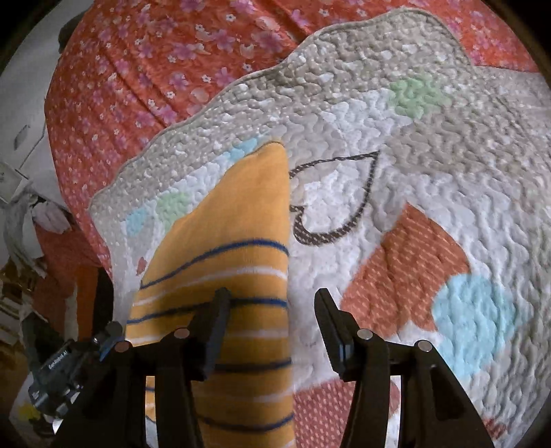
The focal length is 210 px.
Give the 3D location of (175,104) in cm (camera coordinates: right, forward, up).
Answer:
(-14.6, 25.1, 19.5)

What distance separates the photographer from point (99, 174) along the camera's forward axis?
334mm

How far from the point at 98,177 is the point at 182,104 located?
0.901ft

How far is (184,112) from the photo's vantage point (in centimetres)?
26.0

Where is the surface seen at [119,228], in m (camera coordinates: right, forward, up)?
(-0.372, 0.418, 0.014)

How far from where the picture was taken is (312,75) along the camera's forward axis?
20.8 centimetres

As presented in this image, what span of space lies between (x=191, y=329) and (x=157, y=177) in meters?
0.335

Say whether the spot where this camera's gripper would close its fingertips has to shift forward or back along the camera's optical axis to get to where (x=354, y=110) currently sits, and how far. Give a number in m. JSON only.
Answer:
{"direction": "forward", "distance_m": 0.098}

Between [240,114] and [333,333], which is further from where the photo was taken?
[240,114]

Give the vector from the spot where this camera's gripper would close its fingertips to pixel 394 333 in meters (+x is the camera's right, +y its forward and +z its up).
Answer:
(0.095, 0.005, -0.041)

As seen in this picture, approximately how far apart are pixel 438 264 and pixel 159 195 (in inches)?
16.69

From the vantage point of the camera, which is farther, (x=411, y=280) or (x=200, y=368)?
(x=411, y=280)

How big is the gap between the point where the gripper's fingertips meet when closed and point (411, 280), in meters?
0.115

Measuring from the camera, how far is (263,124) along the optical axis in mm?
269

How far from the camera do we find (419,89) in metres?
0.175

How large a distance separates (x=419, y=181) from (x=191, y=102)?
30.8cm

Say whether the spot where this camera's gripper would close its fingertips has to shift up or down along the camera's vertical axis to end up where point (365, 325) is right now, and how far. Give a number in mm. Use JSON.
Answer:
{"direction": "down", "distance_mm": 38}

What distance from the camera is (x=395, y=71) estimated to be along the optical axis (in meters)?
0.174

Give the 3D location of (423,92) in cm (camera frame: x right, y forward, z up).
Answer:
(19.3, 17.3, 18.2)

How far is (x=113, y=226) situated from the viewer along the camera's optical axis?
419mm

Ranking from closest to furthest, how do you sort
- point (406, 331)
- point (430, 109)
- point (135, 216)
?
point (406, 331) < point (430, 109) < point (135, 216)

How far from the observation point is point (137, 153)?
0.307 meters

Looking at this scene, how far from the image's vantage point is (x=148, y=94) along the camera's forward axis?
237mm

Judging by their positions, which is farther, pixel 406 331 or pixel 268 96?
pixel 268 96

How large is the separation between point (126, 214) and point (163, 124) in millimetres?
237

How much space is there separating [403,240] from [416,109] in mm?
176

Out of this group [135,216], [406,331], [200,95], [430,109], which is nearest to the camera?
[406,331]
